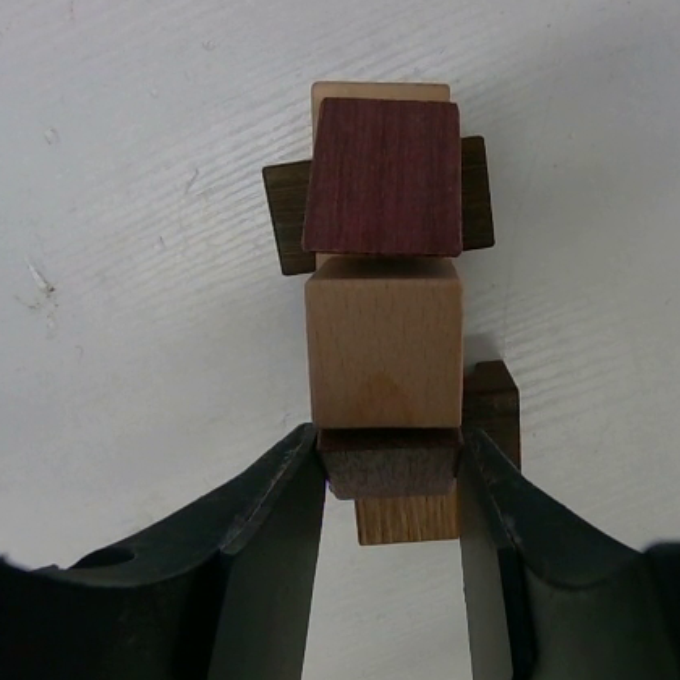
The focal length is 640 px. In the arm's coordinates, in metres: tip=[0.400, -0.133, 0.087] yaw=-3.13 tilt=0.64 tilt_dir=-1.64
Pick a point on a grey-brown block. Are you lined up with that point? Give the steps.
Grey-brown block: pixel (387, 473)
Where the gripper would land if it went straight down: (392, 441)
Gap right in the picture ≈ -0.002 m
Gap up in the picture ≈ -0.003 m
Picture right, in the arm's axes = (cos(yaw), sin(yaw)) = (cos(-3.13), sin(-3.13)) = (-1.000, -0.012)
Picture up, in the arm's axes = (-sin(yaw), cos(yaw)) = (0.012, -1.000)
Move = gap right × picture right + gap up × picture up = -0.002 × (-1.000, -0.012) + (-0.003) × (0.012, -1.000) = (0.002, 0.003) m
Target = tip + move = (0.400, -0.133) + (0.002, 0.003) = (0.402, -0.130) m
Distance to move = √(0.002² + 0.003²) = 0.004 m
Lined up (within 0.02 m)? 0.004 < 0.02, so yes
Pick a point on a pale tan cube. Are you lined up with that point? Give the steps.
Pale tan cube: pixel (384, 340)
Where the gripper would land if it went straight down: (392, 441)
Gap right in the picture ≈ -0.003 m
Gap up in the picture ≈ 0.029 m
Picture right, in the arm's axes = (cos(yaw), sin(yaw)) = (cos(-3.13), sin(-3.13)) = (-1.000, -0.012)
Picture up, in the arm's axes = (-sin(yaw), cos(yaw)) = (0.012, -1.000)
Move = gap right × picture right + gap up × picture up = -0.003 × (-1.000, -0.012) + 0.029 × (0.012, -1.000) = (0.003, -0.029) m
Target = tip + move = (0.400, -0.133) + (0.003, -0.029) = (0.403, -0.162) m
Distance to move = √(0.003² + (-0.029)²) = 0.029 m
Lined up (within 0.02 m)? 0.029 ≥ 0.02, so no
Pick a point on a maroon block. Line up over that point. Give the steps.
Maroon block: pixel (386, 178)
Where the gripper would land if it went straight down: (392, 441)
Gap right in the picture ≈ -0.001 m
Gap up in the picture ≈ 0.059 m
Picture right, in the arm's axes = (cos(yaw), sin(yaw)) = (cos(-3.13), sin(-3.13)) = (-1.000, -0.012)
Picture up, in the arm's axes = (-sin(yaw), cos(yaw)) = (0.012, -1.000)
Move = gap right × picture right + gap up × picture up = -0.001 × (-1.000, -0.012) + 0.059 × (0.012, -1.000) = (0.002, -0.059) m
Target = tip + move = (0.400, -0.133) + (0.002, -0.059) = (0.402, -0.192) m
Distance to move = √(0.002² + (-0.059)²) = 0.059 m
Lined up to begin with (within 0.02 m)? 0.059 ≥ 0.02, so no
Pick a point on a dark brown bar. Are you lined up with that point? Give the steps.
Dark brown bar: pixel (289, 219)
Where the gripper would land if it went straight down: (392, 441)
Gap right in the picture ≈ -0.027 m
Gap up in the picture ≈ 0.050 m
Picture right, in the arm's axes = (cos(yaw), sin(yaw)) = (cos(-3.13), sin(-3.13)) = (-1.000, -0.012)
Picture up, in the arm's axes = (-sin(yaw), cos(yaw)) = (0.012, -1.000)
Move = gap right × picture right + gap up × picture up = -0.027 × (-1.000, -0.012) + 0.050 × (0.012, -1.000) = (0.028, -0.050) m
Target = tip + move = (0.400, -0.133) + (0.028, -0.050) = (0.428, -0.183) m
Distance to move = √(0.028² + (-0.050)²) = 0.057 m
Lined up (within 0.02 m)? 0.057 ≥ 0.02, so no
